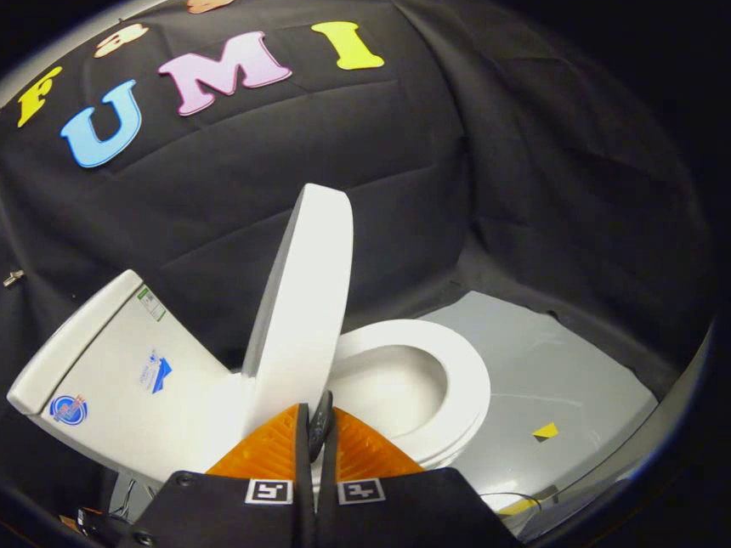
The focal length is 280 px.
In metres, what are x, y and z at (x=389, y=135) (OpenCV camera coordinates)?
(0.093, -0.487, 0.760)

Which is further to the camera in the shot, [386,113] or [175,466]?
[386,113]

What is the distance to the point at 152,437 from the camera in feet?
0.72

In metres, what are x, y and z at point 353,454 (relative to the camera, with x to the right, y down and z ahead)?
(-0.001, 0.078, 0.085)

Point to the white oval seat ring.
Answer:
(454, 384)

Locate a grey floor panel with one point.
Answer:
[556, 376]

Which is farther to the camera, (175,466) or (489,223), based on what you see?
(489,223)

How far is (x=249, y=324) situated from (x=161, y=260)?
0.40 meters

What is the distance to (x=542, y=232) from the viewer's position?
0.76 m

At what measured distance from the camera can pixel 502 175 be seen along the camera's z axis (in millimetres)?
802

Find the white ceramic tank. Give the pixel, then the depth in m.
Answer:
[121,376], 0.233 m

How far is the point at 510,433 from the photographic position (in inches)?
17.62

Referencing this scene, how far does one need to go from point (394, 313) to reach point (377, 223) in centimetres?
39.0

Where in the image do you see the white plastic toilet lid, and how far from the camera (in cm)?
(302, 303), 13.1 cm

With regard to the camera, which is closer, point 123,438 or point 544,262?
point 123,438

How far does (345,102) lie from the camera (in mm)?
678

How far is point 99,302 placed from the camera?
253 mm

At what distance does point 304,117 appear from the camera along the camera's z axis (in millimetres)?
664

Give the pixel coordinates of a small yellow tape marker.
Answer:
[545,431]

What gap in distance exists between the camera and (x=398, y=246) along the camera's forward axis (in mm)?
933

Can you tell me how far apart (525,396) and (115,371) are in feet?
2.58

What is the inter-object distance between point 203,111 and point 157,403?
2.699 feet
